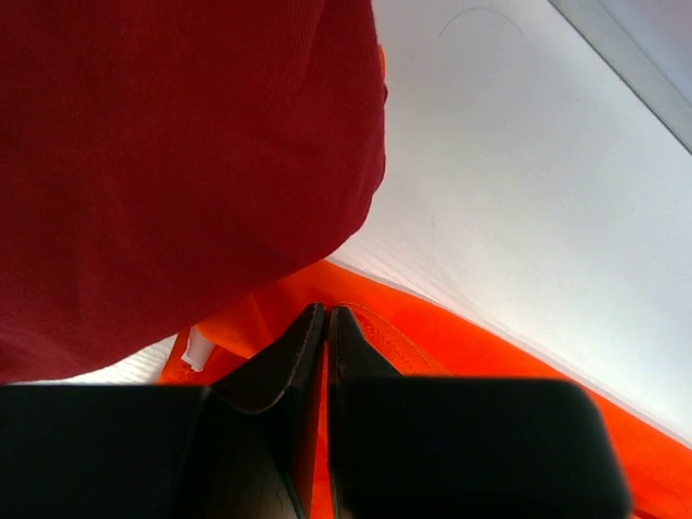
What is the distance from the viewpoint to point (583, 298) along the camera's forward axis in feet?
0.898

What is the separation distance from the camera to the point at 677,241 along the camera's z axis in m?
0.284

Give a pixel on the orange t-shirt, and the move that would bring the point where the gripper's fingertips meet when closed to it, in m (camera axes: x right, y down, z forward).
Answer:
(464, 346), offset (0.078, 0.031, 0.100)

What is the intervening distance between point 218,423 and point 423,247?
0.212 metres

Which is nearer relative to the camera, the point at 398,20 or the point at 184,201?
the point at 184,201

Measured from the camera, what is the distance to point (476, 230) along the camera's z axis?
0.246m

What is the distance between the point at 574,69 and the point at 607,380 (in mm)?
206

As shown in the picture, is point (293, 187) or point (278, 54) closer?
point (278, 54)

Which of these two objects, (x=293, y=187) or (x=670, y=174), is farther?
(x=670, y=174)

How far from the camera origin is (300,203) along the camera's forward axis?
137 millimetres

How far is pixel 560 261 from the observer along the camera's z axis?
264 mm

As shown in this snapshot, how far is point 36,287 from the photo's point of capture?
0.383 ft

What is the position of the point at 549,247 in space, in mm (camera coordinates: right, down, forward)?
(129, -12, 260)

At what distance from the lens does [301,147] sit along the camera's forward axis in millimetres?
122

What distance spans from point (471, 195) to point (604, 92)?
10.4cm

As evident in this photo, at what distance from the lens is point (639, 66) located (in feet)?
0.831

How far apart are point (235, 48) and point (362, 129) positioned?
0.148 feet

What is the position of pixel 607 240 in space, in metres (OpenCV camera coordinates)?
(0.171, -0.017, 0.270)
